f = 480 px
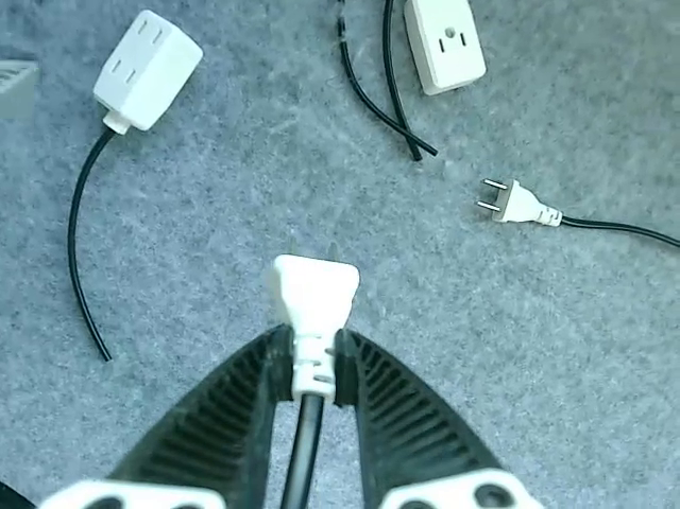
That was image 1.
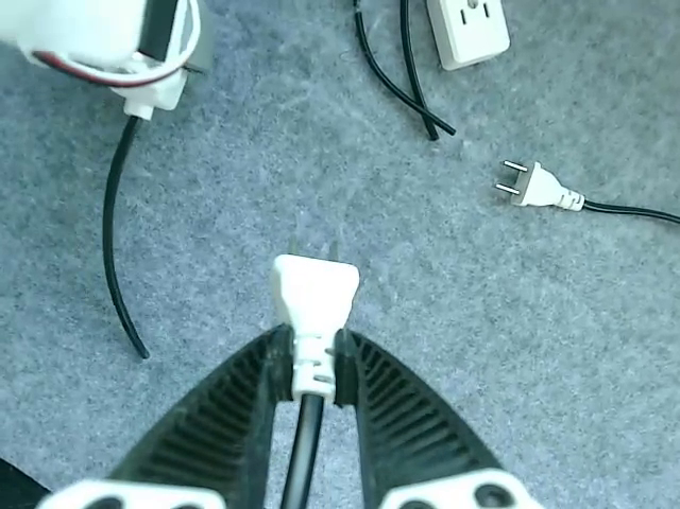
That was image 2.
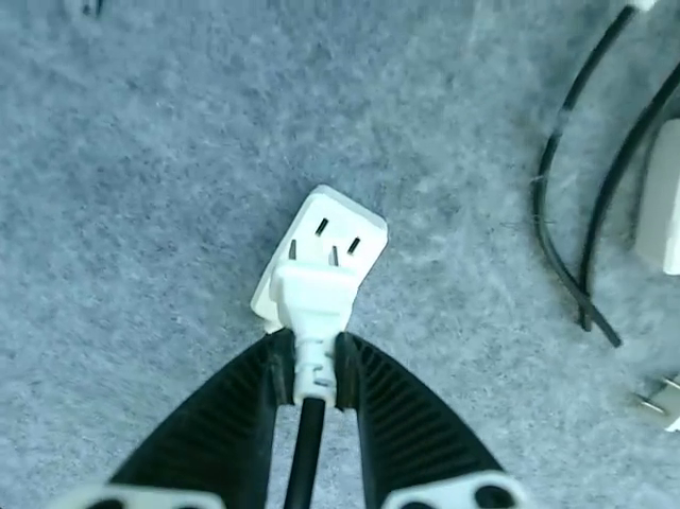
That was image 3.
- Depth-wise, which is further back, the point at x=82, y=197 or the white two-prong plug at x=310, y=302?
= point at x=82, y=197
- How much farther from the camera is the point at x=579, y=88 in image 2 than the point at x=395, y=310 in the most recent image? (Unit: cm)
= 7.3
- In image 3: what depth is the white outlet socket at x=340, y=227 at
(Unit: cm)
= 14.8
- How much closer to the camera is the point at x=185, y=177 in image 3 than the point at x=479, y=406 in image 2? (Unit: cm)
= 12.0
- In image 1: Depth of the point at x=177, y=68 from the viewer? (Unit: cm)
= 22.8
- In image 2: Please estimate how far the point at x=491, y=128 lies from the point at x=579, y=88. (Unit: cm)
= 5.3
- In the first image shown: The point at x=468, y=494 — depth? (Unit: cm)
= 7.4
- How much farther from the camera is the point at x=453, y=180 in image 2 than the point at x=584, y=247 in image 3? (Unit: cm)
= 8.5
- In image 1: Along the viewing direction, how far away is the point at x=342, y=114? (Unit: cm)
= 25.6
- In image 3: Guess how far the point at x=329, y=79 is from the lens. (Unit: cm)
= 15.0
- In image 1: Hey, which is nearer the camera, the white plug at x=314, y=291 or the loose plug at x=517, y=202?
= white plug
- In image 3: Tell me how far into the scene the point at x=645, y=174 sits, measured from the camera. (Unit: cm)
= 16.3
